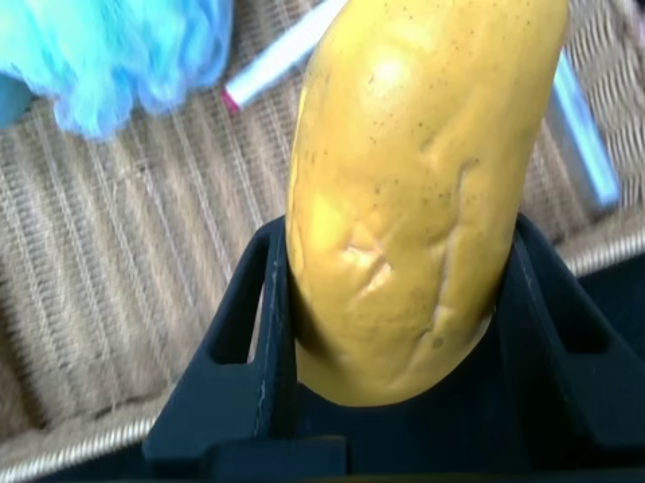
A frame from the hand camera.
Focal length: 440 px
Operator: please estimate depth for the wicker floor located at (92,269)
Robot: 11.0 in
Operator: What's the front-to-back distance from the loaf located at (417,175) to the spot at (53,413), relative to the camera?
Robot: 7.9 in
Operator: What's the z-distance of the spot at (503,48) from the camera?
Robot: 2.8 in
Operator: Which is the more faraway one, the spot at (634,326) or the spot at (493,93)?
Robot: the spot at (634,326)
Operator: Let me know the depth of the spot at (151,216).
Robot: 11.0 in
